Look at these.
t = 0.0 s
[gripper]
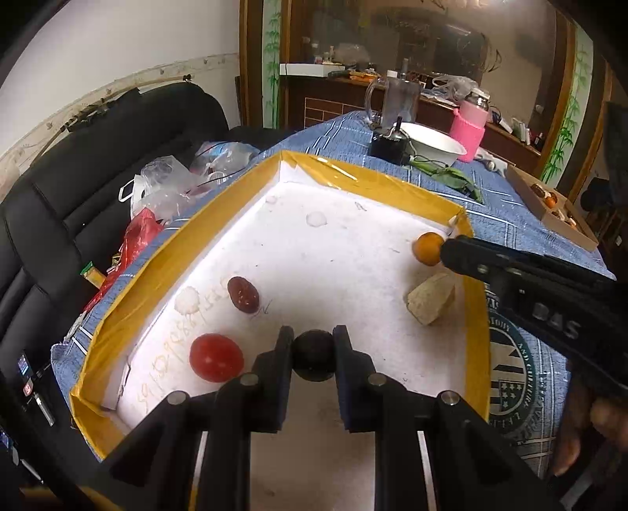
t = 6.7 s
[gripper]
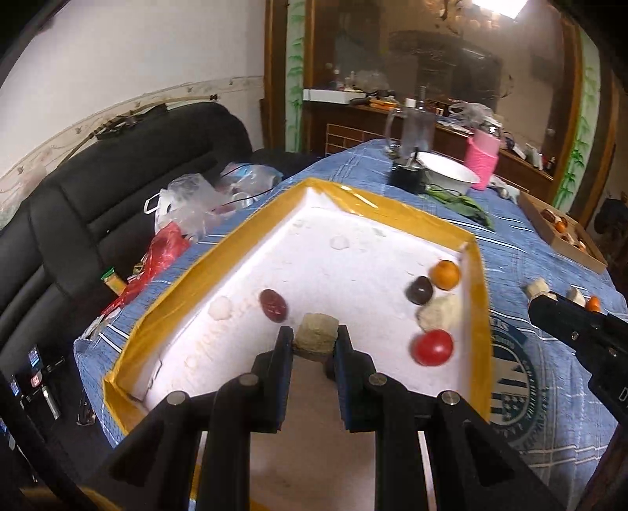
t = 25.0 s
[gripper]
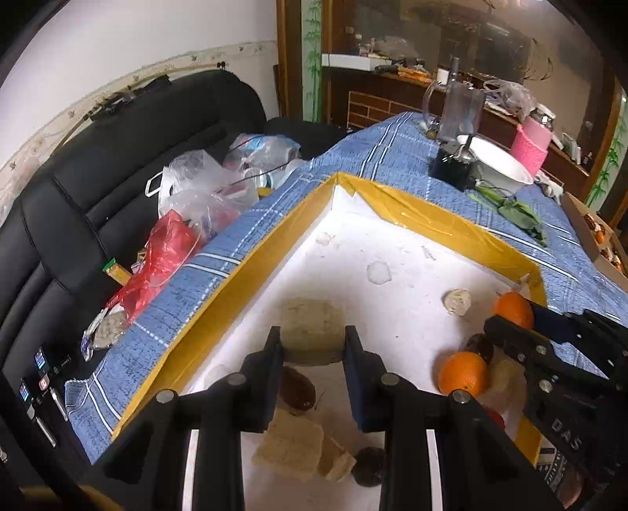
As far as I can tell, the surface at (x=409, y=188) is 265 millimeters from the camera.
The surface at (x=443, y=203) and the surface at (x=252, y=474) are 316 millimeters apart.
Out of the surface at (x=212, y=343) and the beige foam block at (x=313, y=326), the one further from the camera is the surface at (x=212, y=343).
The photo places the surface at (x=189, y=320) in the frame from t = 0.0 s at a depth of 156 millimeters.
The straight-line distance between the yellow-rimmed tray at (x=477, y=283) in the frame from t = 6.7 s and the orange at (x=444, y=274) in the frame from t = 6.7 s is 38 millimeters.
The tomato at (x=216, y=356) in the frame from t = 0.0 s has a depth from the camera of 120 millimeters.
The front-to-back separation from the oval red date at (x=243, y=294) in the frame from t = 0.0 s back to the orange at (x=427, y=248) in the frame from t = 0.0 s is 46 millimeters.
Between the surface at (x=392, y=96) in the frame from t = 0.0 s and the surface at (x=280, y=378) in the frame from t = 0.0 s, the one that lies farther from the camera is the surface at (x=392, y=96) in the frame from t = 0.0 s.
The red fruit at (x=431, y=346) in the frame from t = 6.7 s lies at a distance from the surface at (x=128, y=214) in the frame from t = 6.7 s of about 884 millimeters.
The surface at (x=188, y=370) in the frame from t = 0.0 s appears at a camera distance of 133 millimeters.
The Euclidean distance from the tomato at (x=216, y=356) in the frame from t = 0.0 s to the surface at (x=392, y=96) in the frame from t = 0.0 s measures 549 millimeters.
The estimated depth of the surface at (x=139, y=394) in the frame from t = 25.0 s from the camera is 86 millimeters.
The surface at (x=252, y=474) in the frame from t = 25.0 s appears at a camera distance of 99 millimeters.
